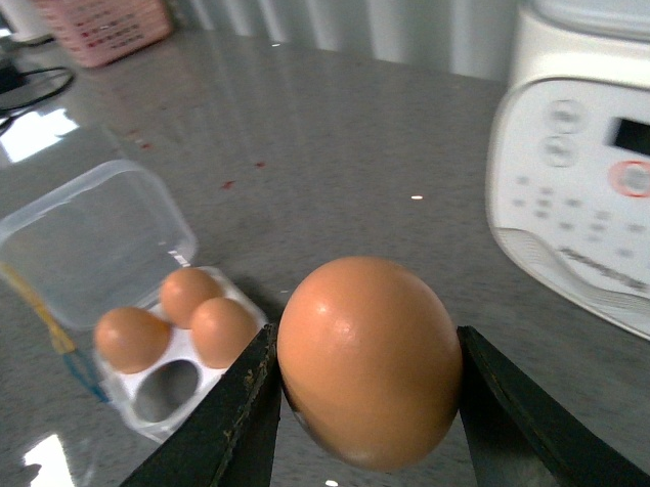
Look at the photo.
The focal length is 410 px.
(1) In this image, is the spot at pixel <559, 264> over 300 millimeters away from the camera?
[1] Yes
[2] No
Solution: [2]
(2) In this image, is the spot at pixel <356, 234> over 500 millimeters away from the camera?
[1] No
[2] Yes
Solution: [1]
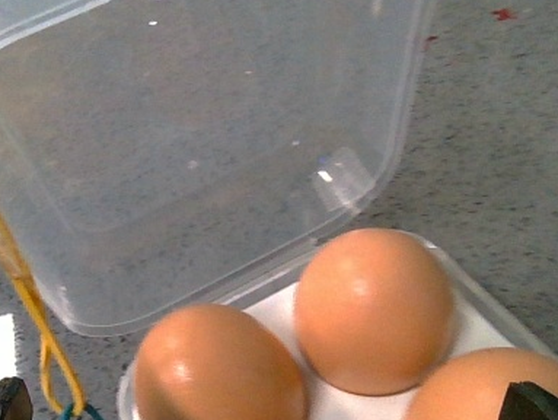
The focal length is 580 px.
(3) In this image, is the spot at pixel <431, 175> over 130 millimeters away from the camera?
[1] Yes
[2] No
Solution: [1]
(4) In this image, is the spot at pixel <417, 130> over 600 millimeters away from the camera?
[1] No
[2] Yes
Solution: [1]
